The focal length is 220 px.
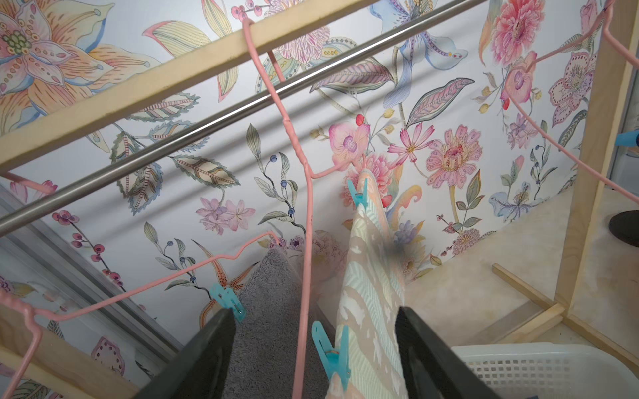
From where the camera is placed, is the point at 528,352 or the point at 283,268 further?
the point at 528,352

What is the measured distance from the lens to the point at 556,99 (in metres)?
0.53

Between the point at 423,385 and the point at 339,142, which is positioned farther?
the point at 339,142

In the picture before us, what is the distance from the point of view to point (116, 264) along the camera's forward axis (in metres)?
0.39

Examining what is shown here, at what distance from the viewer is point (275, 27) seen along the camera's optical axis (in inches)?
5.30

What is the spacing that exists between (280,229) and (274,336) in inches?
7.22

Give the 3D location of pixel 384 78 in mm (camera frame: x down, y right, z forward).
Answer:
(-196, 122, 403)

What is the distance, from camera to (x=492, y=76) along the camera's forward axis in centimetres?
46.2

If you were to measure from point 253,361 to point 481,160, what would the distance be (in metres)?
0.60

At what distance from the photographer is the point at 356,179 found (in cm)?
45.8

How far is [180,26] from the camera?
301 millimetres

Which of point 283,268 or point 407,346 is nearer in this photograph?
point 407,346

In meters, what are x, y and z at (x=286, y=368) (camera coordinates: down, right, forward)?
(0.233, -0.044, 0.320)

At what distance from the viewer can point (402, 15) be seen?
1.233 ft

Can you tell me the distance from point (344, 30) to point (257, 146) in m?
0.23

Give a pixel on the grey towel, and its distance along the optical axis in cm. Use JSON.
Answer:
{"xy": [265, 310], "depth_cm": 30.0}

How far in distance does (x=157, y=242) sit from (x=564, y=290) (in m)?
0.73

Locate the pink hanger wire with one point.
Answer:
(308, 242)

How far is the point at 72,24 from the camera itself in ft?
0.89
